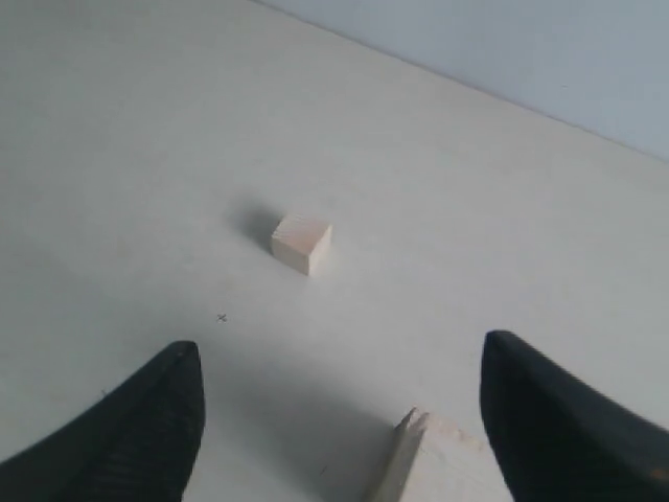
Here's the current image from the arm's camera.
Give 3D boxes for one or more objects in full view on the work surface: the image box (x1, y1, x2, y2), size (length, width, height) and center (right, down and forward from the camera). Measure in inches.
- light wooden block: [272, 215, 332, 275]; [1.7, 1.5, 1.7]; [-1.1, -0.1, 18.0] in

